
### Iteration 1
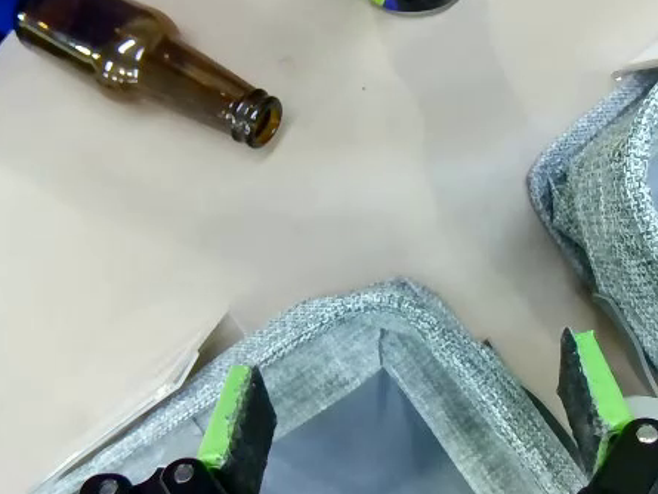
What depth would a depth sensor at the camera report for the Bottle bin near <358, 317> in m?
0.186 m.

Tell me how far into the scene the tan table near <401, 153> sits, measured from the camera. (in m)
0.250 m.

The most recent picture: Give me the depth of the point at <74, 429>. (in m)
0.292 m.


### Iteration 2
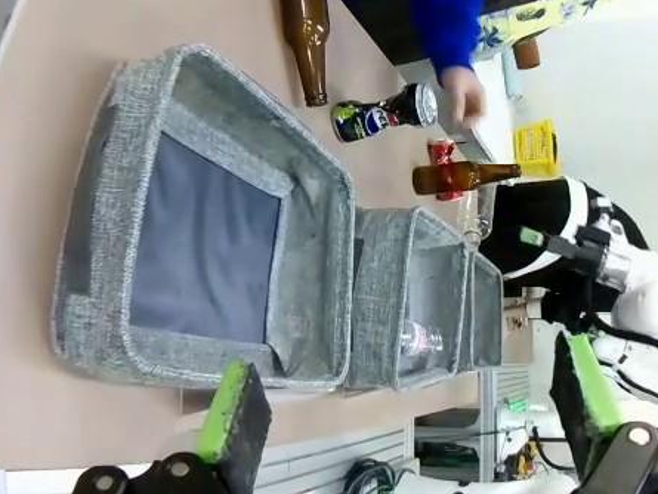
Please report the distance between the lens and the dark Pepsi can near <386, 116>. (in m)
0.659 m.

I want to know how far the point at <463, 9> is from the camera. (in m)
0.774 m.

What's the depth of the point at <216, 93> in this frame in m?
0.415 m.

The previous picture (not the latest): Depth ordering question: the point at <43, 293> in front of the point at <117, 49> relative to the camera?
Nope.

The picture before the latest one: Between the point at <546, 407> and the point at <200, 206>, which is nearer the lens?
The point at <546, 407>.

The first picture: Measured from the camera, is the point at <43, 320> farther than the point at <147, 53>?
Yep.

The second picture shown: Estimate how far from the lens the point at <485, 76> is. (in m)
1.623 m.

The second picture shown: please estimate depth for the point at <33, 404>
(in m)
0.300 m.

